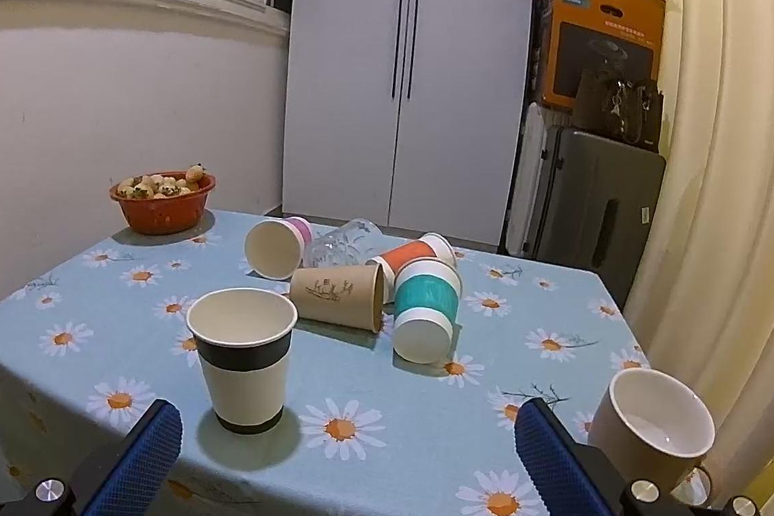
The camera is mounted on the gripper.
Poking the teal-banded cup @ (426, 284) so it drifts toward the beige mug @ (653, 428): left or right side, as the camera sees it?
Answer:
Left
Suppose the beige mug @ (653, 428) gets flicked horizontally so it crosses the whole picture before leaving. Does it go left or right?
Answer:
Left
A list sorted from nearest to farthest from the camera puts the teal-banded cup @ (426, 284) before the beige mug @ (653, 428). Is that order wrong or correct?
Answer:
Wrong
